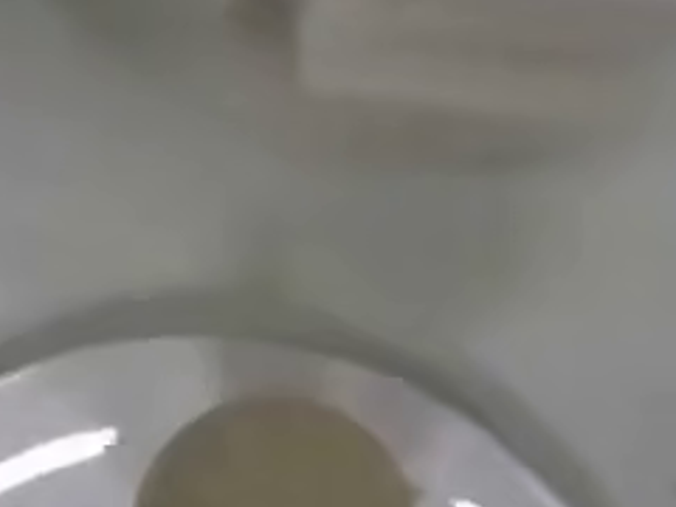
i need the depth for pixel (646, 435)
Use cm. Just the number. 34.4
In the actual world, pixel (454, 370) is how far from pixel (60, 181), in cm? Just the number. 15.7
Does pixel (133, 187) lie farther from the camera than pixel (497, 60)? Return a boolean. true
Tell me how far into the scene pixel (319, 454) sits, measured from the camera. Use cm. Just the number. 22.5
At what distance from the camera does pixel (60, 181) appear, in cm? Just the number. 33.3
Along the viewing direction, how far away is pixel (454, 370), in cm? Just the number. 33.8
Let me know the depth of pixel (142, 114). Use cm. Just the number. 34.6
